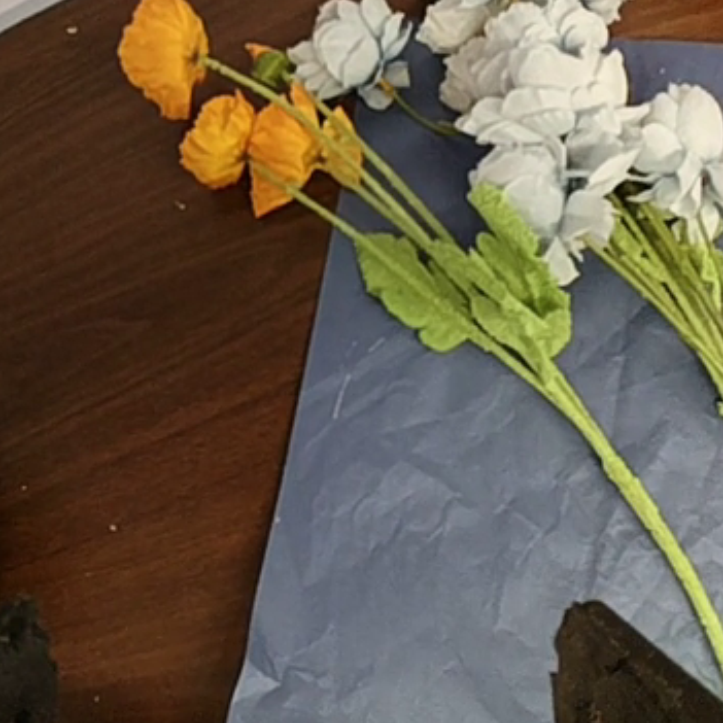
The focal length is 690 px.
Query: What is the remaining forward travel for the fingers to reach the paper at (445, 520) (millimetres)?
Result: 150 mm
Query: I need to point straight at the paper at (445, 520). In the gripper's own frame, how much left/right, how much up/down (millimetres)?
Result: 61 mm right, then 116 mm down
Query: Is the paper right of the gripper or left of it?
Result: right
